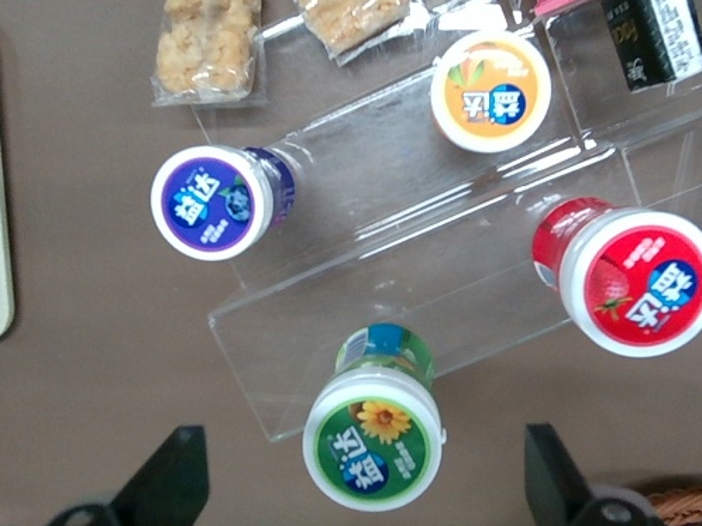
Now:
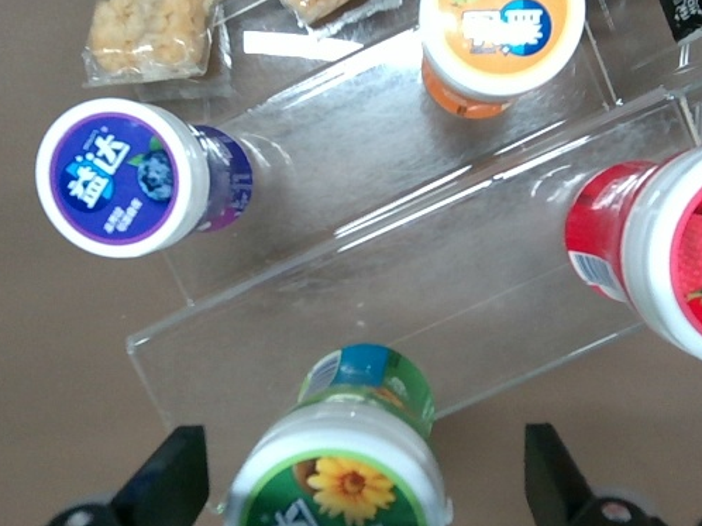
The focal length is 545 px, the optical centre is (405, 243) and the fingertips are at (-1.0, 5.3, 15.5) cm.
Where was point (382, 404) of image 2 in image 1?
[400, 367]
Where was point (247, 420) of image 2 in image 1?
[297, 377]
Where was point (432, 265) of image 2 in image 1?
[435, 266]
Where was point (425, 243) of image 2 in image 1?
[429, 250]
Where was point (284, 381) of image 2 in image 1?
[324, 348]
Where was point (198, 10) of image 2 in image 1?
[244, 42]
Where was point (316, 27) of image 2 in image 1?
[341, 54]
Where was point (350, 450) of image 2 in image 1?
[384, 397]
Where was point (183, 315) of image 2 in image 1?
[250, 299]
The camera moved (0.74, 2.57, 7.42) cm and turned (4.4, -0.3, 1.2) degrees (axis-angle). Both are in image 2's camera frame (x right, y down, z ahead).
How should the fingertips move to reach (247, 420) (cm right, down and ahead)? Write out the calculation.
Match in image 1: (297, 377)
Lens distortion: small
With the camera's turn undone = (297, 377) rotated by (-4.4, 0.3, -1.2) degrees = (301, 424)
Parallax in x = 301 - 247 = 54 px
Pixels from centre = 301 - 405 = -104 px
Depth = (focal length * move right - pixels from centre * move ahead) / parallax = (545 * 0.74 - (-104) * 7.42) / 54 = (403.3 - (-771.68)) / 54 = 1174.98 / 54 = 21.8 cm
Right of the camera = (x - centre x) * depth / focal length = (247 - 405) * 21.8 / 545 = -6.3 cm
Down from the camera = (y - centre y) * depth / focal length = (420 - 243) * 21.8 / 545 = 7.1 cm
Offset = (right, down, depth) - fingertips = (-6.3, 7.1, 21.8) - (-1.0, 5.3, 15.5) = (-5.3, 1.8, 6.3) cm
Would closing now pinch that exact spot? no
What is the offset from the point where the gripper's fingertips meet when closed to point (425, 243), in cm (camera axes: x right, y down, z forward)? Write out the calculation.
Match in image 1: (429, 250)
Lens distortion: small
With the camera's turn undone = (429, 250) rotated by (-4.4, 0.3, -1.2) degrees = (433, 291)
Parallax in y = 291 - 243 = 48 px
Pixels from centre = 291 - 243 = 48 px
Depth = (focal length * move down - pixels from centre * move ahead) / parallax = (545 * 2.57 - 48 * 7.42) / 48 = (1400.65 - 356.16) / 48 = 1044.49 / 48 = 21.8 cm
Right of the camera = (x - centre x) * depth / focal length = (425 - 405) * 21.8 / 545 = 0.8 cm
Down from the camera = (y - centre y) * depth / focal length = (243 - 243) * 21.8 / 545 = 0.0 cm
Offset = (right, down, depth) - fingertips = (0.8, 0.0, 21.8) - (-1.0, 5.3, 15.5) = (1.8, -5.3, 6.3) cm
Would closing now pinch that exact spot? no
